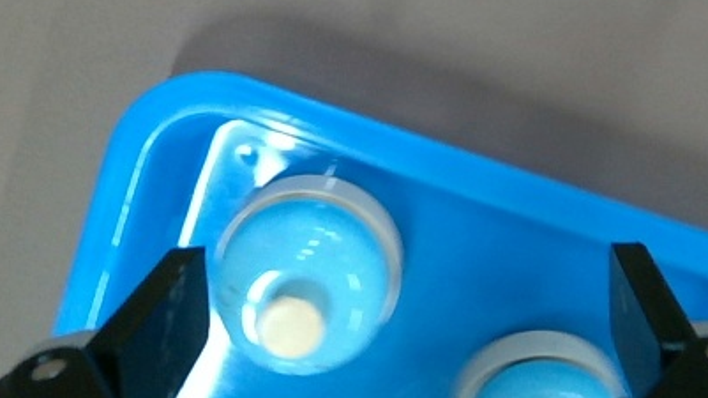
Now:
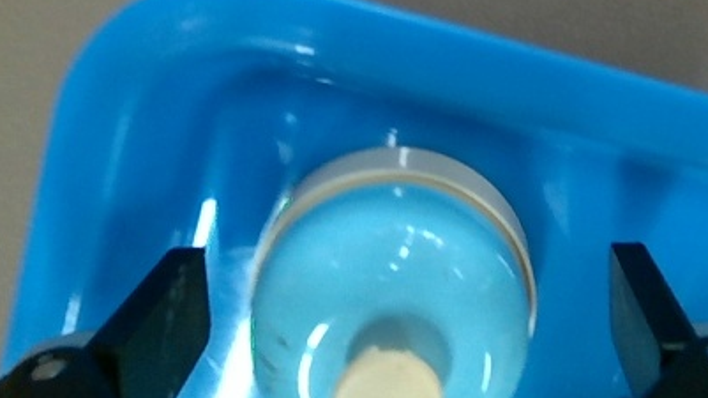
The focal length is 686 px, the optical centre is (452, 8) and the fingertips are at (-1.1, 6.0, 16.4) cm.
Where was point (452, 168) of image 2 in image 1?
[356, 194]
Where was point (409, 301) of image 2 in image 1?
[311, 272]
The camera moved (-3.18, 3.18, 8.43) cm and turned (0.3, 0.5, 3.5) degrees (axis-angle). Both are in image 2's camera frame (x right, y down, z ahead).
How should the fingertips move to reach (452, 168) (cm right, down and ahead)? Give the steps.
Match in image 1: (356, 194)
Lens distortion: small
Corrected for the turn = (356, 194) rotated by (-0.3, -0.5, -3.5) degrees = (361, 204)
Parallax in x = 361 - 452 = -91 px
Pixels from centre = 361 - 452 = -91 px
Depth = (focal length * move right - pixels from centre * move ahead) / parallax = (686 * (-3.18) - (-91) * 8.43) / (-91) = (-2181.48 - (-767.13)) / (-91) = -1414.35 / (-91) = 15.5 cm
Right of the camera = (x - centre x) * depth / focal length = (452 - 452) * 15.5 / 686 = 0.0 cm
Down from the camera = (y - centre y) * depth / focal length = (168 - 8) * 15.5 / 686 = 3.6 cm
From the fingertips = (right, down, depth) - fingertips = (0.0, 3.6, 15.5) - (-1.1, 6.0, 16.4) = (1.1, -2.4, -0.9) cm
If I closed now, would that point be between the fingertips? no
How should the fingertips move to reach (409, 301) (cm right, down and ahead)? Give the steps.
Match in image 1: (311, 272)
Lens distortion: small
Corrected for the turn = (311, 272) rotated by (-0.3, -0.5, -3.5) degrees = (321, 285)
Parallax in x = 321 - 409 = -88 px
Pixels from centre = 321 - 452 = -131 px
Depth = (focal length * move right - pixels from centre * move ahead) / parallax = (686 * (-3.18) - (-131) * 8.43) / (-88) = (-2181.48 - (-1104.33)) / (-88) = -1077.15 / (-88) = 12.2 cm
Right of the camera = (x - centre x) * depth / focal length = (409 - 452) * 12.2 / 686 = -0.8 cm
Down from the camera = (y - centre y) * depth / focal length = (301 - 8) * 12.2 / 686 = 5.2 cm
From the fingertips = (right, down, depth) - fingertips = (-0.8, 5.2, 12.2) - (-1.1, 6.0, 16.4) = (0.3, -0.8, -4.2) cm
If I closed now, would that point be between the fingertips? maybe
